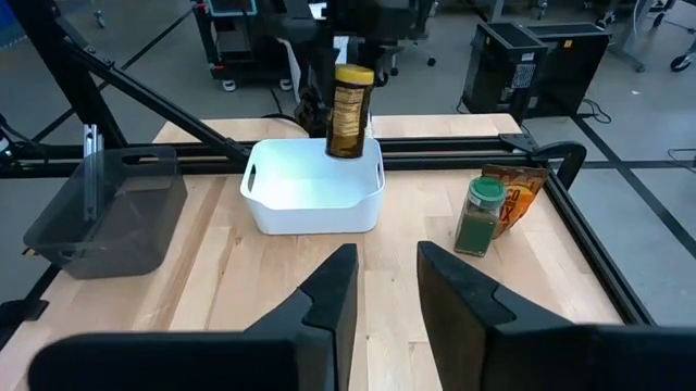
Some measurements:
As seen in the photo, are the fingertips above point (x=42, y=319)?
Yes.

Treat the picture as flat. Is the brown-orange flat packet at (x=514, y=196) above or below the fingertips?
Above.

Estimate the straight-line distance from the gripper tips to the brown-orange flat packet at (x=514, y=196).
403 millimetres.

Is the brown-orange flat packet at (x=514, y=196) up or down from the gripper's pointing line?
Down.

